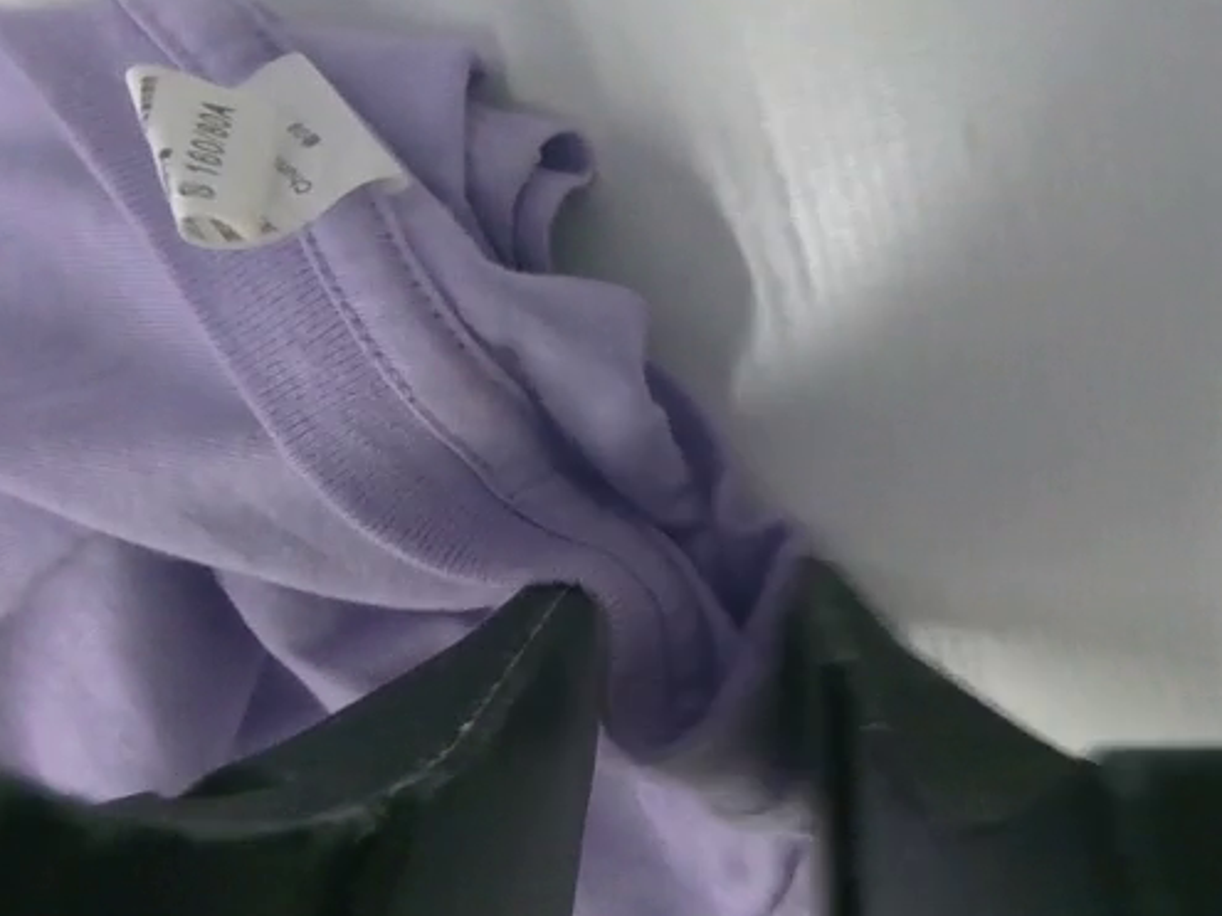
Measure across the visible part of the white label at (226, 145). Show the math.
Actual size ≈ 2.3 cm
Edges: (159, 170), (347, 103)
Apparent size = √((347 - 159)² + (170 - 103)²) = 200 px
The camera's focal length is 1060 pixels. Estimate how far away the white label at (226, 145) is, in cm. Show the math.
Distance = focal length × actual size / apparent size = 1060 × 2.3 / 200 = 12.2 cm
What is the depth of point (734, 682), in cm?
14.0
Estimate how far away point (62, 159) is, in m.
0.141
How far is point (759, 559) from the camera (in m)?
0.146
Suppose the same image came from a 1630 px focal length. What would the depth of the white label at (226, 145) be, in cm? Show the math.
Distance = focal length × actual size / apparent size = 1630 × 2.3 / 200 = 18.7 cm
